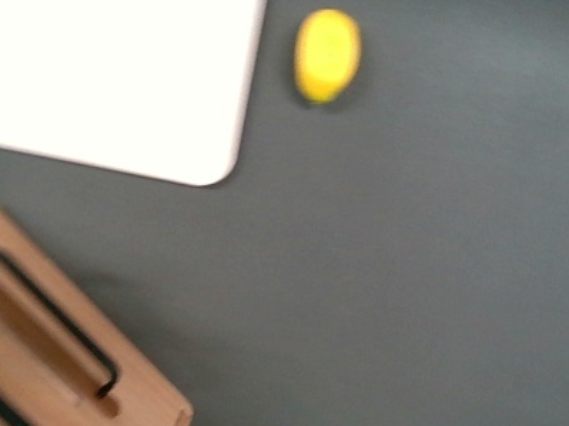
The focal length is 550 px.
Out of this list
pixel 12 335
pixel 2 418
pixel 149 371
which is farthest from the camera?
pixel 149 371

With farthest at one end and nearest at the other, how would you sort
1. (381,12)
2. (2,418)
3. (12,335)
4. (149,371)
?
(149,371), (381,12), (12,335), (2,418)

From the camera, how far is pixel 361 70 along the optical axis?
567 mm

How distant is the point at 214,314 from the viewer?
1.983 feet

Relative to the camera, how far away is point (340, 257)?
1.948ft

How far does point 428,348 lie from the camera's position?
60.8 cm

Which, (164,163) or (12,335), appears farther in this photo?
(164,163)

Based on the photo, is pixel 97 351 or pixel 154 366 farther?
pixel 154 366

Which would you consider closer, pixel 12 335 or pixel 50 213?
pixel 12 335

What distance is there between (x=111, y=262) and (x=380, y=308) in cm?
29.9

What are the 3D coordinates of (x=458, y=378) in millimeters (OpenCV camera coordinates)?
(197, 188, 612)

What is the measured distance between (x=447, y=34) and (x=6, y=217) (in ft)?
1.63

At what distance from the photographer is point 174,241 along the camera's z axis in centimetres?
59.3

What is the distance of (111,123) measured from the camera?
0.57 meters

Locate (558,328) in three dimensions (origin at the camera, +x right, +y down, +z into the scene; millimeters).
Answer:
(303, 129, 603)

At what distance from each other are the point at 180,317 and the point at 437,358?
0.958 ft

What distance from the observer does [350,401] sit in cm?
61.8

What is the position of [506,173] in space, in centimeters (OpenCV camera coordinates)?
(23.1, -4.0, 58.0)

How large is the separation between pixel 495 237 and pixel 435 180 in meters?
0.09

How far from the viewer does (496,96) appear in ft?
1.87

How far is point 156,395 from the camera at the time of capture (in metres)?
0.57

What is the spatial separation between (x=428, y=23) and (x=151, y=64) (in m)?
0.28

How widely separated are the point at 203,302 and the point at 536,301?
1.203 feet
